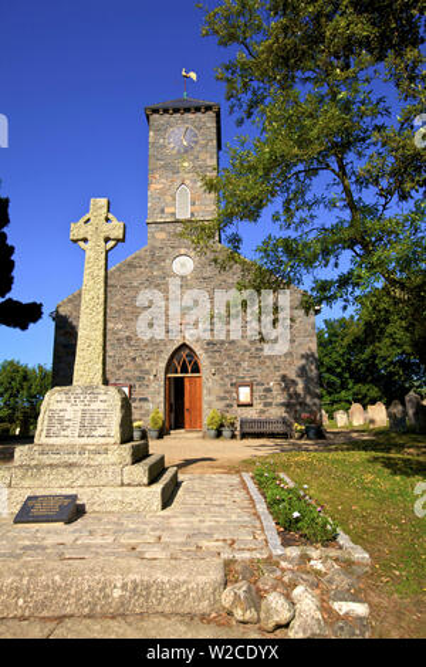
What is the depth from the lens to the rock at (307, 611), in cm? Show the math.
Opposite edges: (303, 585), (303, 638)
True span across the view ≈ 39.6 cm
Apparent span = 638 - 585 = 53 px
Focal length ≈ 380 px
Depth = focal length * true span / apparent span = 380 * 39.6 / 53 = 283.9 cm
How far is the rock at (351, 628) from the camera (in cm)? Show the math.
Opposite edges: (332, 629), (370, 629)
True span across the view ≈ 27.3 cm
Apparent span = 370 - 332 = 38 px
Depth = focal length * true span / apparent span = 380 * 27.3 / 38 = 273.0 cm
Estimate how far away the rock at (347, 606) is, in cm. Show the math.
Opposite edges: (329, 603), (369, 607)
True span across the view ≈ 32.2 cm
Apparent span = sqrt((369 - 329)^2 + (607 - 603)^2) = 40 px
Depth = focal length * true span / apparent span = 380 * 32.2 / 40 = 305.9 cm
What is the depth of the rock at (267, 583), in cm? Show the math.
Opposite edges: (255, 584), (282, 584)
True span across the view ≈ 23.4 cm
Apparent span = 282 - 255 = 27 px
Depth = focal length * true span / apparent span = 380 * 23.4 / 27 = 329.3 cm
